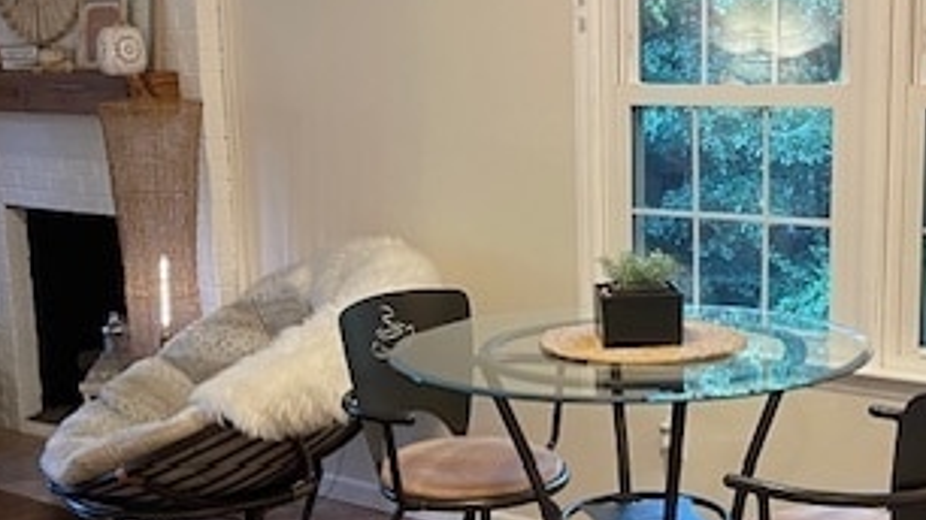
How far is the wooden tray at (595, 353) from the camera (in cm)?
276.6
